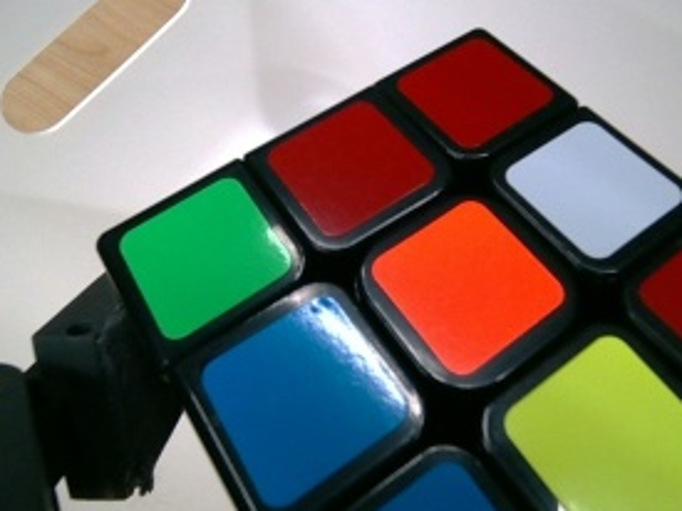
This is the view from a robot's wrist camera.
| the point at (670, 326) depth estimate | 6.4 cm |
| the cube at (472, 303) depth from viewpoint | 6.7 cm |
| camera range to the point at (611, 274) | 6.7 cm |
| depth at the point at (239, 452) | 6.2 cm |
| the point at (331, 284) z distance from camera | 7.1 cm |
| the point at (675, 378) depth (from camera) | 6.2 cm |
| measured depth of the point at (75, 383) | 7.3 cm |
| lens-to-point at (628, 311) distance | 6.6 cm |
